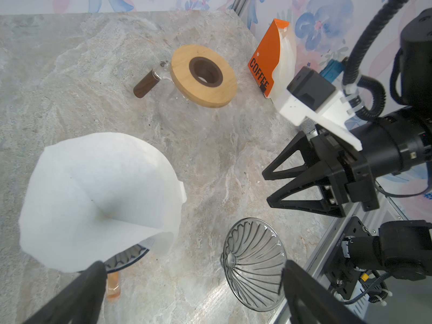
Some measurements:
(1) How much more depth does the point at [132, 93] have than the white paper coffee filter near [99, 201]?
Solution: Roughly 20 cm.
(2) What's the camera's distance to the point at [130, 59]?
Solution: Roughly 40 cm.
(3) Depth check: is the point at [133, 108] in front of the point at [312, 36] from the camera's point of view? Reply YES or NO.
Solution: YES.
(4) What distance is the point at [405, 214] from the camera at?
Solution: Roughly 64 cm.
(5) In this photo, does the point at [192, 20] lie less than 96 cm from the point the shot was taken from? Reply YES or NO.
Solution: YES.
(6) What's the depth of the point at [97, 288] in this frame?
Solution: Roughly 8 cm.
